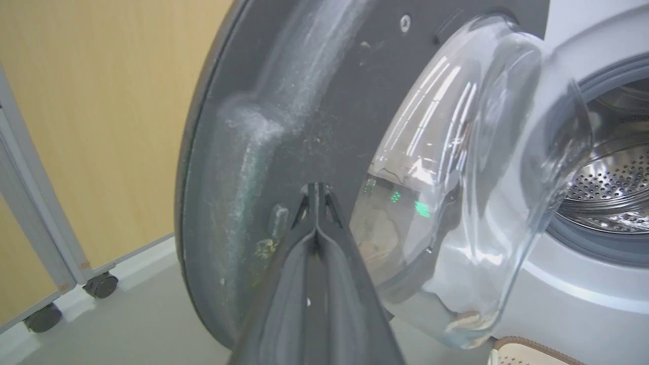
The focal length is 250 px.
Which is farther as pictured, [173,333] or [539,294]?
[173,333]

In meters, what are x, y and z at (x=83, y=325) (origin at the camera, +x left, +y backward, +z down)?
(0.597, -0.591, 0.378)

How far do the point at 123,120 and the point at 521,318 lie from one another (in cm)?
96.9

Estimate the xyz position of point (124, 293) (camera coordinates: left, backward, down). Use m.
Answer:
(0.534, -0.658, 0.323)

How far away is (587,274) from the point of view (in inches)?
16.39

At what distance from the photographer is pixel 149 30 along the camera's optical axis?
52.3cm

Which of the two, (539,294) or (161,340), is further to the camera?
(161,340)

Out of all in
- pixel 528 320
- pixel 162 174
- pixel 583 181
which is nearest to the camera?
pixel 583 181

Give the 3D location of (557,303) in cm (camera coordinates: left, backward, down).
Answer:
(-45.9, -44.9, 24.8)

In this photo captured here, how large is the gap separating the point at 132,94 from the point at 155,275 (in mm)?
510

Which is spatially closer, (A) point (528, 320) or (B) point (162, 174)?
(A) point (528, 320)

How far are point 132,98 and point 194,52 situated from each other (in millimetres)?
175

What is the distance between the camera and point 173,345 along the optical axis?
21.77 inches

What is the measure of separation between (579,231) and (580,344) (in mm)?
242

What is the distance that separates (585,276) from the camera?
0.419 metres

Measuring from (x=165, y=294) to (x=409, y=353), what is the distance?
0.641 meters

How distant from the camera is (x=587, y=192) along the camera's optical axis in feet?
1.309

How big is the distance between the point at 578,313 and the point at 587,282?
2.61 inches

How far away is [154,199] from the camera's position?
0.688 meters

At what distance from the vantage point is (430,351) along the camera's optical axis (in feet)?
1.802

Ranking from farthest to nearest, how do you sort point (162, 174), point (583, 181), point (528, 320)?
point (162, 174) → point (528, 320) → point (583, 181)

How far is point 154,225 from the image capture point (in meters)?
0.733

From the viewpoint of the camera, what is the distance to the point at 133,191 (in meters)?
0.631
